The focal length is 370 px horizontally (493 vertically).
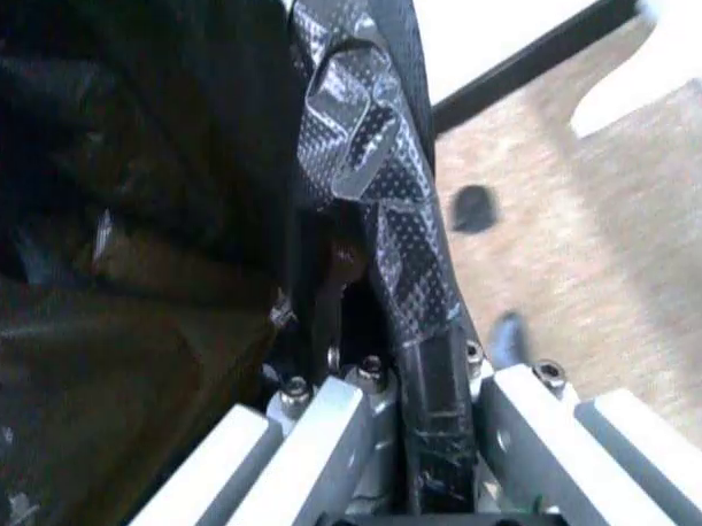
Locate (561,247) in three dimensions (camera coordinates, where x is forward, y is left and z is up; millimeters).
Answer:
(486, -275, 15)

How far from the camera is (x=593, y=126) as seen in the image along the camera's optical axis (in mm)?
521

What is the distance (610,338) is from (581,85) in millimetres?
295

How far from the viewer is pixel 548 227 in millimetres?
501

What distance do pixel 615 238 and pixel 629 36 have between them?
257 mm

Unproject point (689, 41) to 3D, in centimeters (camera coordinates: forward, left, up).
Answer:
(46.2, -42.2, 20.6)

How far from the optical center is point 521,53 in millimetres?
551

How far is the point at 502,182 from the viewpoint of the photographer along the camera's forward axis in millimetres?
547

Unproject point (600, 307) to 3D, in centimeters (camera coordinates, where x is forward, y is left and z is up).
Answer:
(44.3, -29.8, -4.0)

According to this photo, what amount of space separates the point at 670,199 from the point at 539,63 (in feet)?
0.751

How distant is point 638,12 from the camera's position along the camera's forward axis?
1.787 ft

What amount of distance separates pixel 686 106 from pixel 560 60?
0.544 ft

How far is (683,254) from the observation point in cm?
43.0

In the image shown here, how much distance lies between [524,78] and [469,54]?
116mm

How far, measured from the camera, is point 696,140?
470 millimetres

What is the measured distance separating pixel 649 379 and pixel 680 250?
0.412 ft

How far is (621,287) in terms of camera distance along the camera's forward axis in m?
0.443

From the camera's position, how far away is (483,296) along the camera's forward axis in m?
0.500
